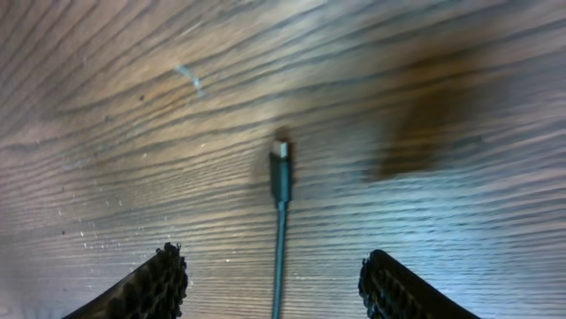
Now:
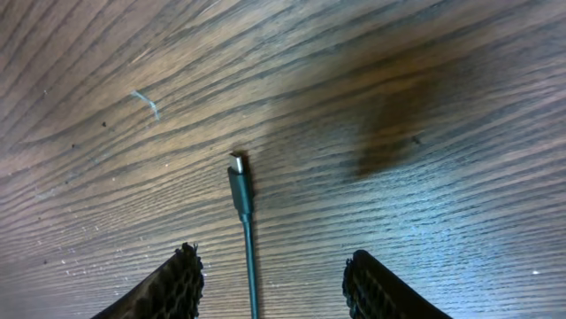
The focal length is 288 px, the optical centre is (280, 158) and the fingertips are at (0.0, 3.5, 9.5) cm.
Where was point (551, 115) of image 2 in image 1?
out of view
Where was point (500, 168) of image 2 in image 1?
out of view
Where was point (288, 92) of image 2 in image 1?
[346, 79]
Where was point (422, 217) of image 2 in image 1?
[471, 221]
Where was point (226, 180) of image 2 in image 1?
[265, 166]
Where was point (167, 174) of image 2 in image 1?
[202, 154]
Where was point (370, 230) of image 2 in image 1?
[411, 230]
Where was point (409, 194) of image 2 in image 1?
[461, 196]
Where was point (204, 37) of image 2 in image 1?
[263, 14]
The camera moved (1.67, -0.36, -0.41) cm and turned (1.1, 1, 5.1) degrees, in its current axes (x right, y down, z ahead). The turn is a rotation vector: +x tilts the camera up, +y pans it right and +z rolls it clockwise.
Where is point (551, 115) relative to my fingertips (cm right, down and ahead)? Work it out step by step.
Match in image 1: out of view, so can't triangulate
Estimated depth: about 8.9 cm
Right of the camera = (x - centre x) * depth / focal length = (551 - 280) * 8.9 / 288 = 8.4 cm
Down from the camera = (y - centre y) * depth / focal length = (115 - 158) * 8.9 / 288 = -1.3 cm
Offset = (right, down, depth) - fingertips = (8.4, -1.3, 8.9) - (0.0, 3.5, 9.5) = (8.4, -4.8, -0.6) cm
Between the fingers? no
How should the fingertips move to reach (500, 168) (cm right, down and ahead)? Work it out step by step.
Match in image 1: out of view, so can't triangulate
Estimated depth: about 10.0 cm
Right of the camera = (x - centre x) * depth / focal length = (500 - 280) * 10.0 / 288 = 7.6 cm
Down from the camera = (y - centre y) * depth / focal length = (168 - 158) * 10.0 / 288 = 0.3 cm
Offset = (right, down, depth) - fingertips = (7.6, 0.3, 10.0) - (0.0, 3.5, 9.5) = (7.6, -3.2, 0.5) cm
Between the fingers? no
